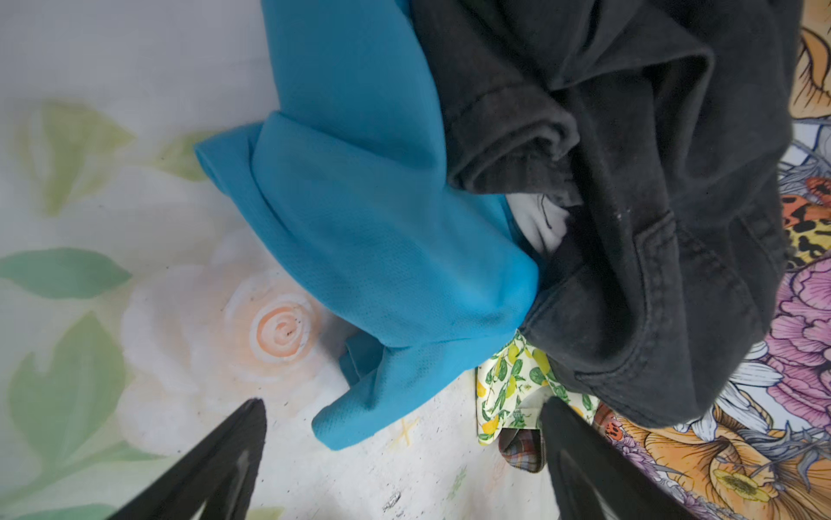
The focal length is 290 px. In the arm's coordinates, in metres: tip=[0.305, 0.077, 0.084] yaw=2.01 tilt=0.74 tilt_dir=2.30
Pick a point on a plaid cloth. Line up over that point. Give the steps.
Plaid cloth: at (522, 450)
Going straight down, the gripper lands at: (305, 326)
Error right in the image ≈ 0.218 m
Error up in the image ≈ -0.211 m
Image right, in the arm's axes = (cos(yaw), sin(yaw)) = (cos(2.01), sin(2.01)) = (-0.425, 0.905)
Image up, in the arm's axes = (-sin(yaw), cos(yaw)) = (-0.905, -0.425)
Move = error right × image right + error up × image up = 0.218 × (-0.425, 0.905) + (-0.211) × (-0.905, -0.425) = (0.098, 0.287) m
Goal = tip + move = (0.305, 0.077) + (0.098, 0.287) = (0.403, 0.364) m
Distance to move = √(0.098² + 0.287²) = 0.303 m
Already lined up (within 0.02 m)? 0.303 ≥ 0.02, so no
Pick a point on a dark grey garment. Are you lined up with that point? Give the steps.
Dark grey garment: at (652, 180)
Going straight down, the gripper lands at: (305, 326)
Error right in the image ≈ 0.130 m
Error up in the image ≈ 0.068 m
Image right, in the arm's axes = (cos(yaw), sin(yaw)) = (cos(2.01), sin(2.01)) = (-0.425, 0.905)
Image up, in the arm's axes = (-sin(yaw), cos(yaw)) = (-0.905, -0.425)
Move = error right × image right + error up × image up = 0.130 × (-0.425, 0.905) + 0.068 × (-0.905, -0.425) = (-0.117, 0.089) m
Goal = tip + move = (0.305, 0.077) + (-0.117, 0.089) = (0.188, 0.166) m
Distance to move = √((-0.117)² + 0.089²) = 0.147 m
Lined up (within 0.02 m)? 0.147 ≥ 0.02, so no
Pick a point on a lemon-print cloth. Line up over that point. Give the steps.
Lemon-print cloth: at (507, 392)
Going straight down, the gripper lands at: (305, 326)
Error right in the image ≈ 0.202 m
Error up in the image ≈ -0.141 m
Image right, in the arm's axes = (cos(yaw), sin(yaw)) = (cos(2.01), sin(2.01)) = (-0.425, 0.905)
Image up, in the arm's axes = (-sin(yaw), cos(yaw)) = (-0.905, -0.425)
Move = error right × image right + error up × image up = 0.202 × (-0.425, 0.905) + (-0.141) × (-0.905, -0.425) = (0.042, 0.243) m
Goal = tip + move = (0.305, 0.077) + (0.042, 0.243) = (0.347, 0.320) m
Distance to move = √(0.042² + 0.243²) = 0.247 m
Already lined up (within 0.02 m)? 0.247 ≥ 0.02, so no
